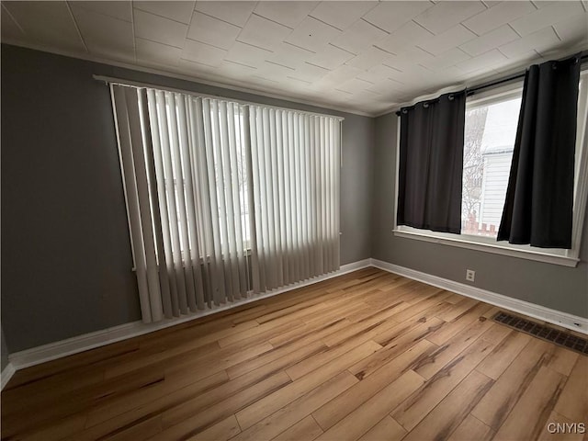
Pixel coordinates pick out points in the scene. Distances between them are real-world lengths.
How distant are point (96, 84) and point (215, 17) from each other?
117 cm

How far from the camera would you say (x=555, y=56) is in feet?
6.32

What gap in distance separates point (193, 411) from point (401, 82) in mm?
3350

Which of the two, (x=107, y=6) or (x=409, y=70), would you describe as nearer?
(x=107, y=6)

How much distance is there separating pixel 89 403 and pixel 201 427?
2.62 ft

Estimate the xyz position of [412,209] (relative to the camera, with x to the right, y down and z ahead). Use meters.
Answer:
(1.61, -0.14, 3.09)

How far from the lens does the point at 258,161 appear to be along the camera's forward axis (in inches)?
99.0

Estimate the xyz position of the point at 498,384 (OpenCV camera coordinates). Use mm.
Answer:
(1338, 1073, 1482)

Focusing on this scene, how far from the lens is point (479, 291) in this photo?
2.57m

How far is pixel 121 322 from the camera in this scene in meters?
2.06

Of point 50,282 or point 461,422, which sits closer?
point 461,422

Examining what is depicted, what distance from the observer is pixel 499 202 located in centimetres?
239

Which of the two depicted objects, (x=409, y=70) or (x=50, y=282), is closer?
(x=50, y=282)

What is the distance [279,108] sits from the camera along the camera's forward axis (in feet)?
8.46

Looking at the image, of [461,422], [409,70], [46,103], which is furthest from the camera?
[409,70]

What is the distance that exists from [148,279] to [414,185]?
326 centimetres

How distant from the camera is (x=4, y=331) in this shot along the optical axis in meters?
1.67

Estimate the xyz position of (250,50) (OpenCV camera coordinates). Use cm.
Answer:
(-34, -134, 178)

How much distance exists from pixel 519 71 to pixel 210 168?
3.10 meters

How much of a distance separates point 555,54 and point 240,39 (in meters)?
2.61

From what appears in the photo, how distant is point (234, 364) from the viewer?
5.70 feet

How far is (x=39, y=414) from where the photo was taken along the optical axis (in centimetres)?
137

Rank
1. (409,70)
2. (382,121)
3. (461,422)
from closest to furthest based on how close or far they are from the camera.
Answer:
(461,422) → (409,70) → (382,121)
